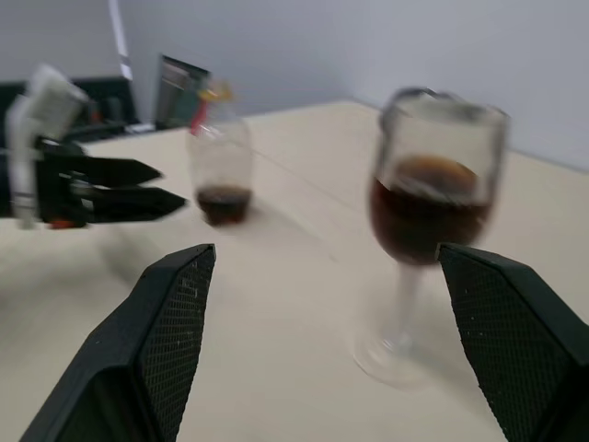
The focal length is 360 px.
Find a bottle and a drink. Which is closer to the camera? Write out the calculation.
Bottle: pixel (219, 140), depth ≈ 35.9 cm
Drink: pixel (428, 207), depth ≈ 17.5 cm
Depths: 17.5 < 35.9
Answer: drink
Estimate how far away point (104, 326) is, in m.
0.062
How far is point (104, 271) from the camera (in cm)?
33.9
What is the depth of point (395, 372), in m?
0.255
